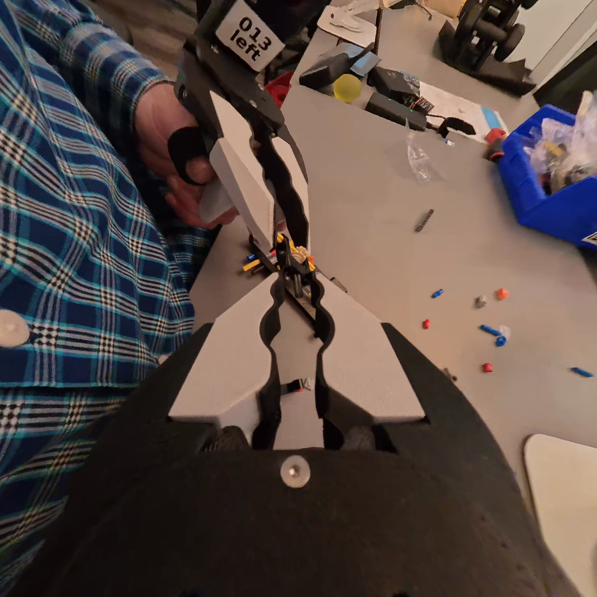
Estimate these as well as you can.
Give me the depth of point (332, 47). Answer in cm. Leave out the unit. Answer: 64.0
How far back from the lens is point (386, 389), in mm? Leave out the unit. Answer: 70
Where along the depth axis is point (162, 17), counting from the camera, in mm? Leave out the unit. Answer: 1890
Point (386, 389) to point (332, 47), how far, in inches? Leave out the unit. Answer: 34.6
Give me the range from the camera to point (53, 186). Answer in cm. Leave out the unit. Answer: 9.4
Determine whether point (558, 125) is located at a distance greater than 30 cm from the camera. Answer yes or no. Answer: Yes.
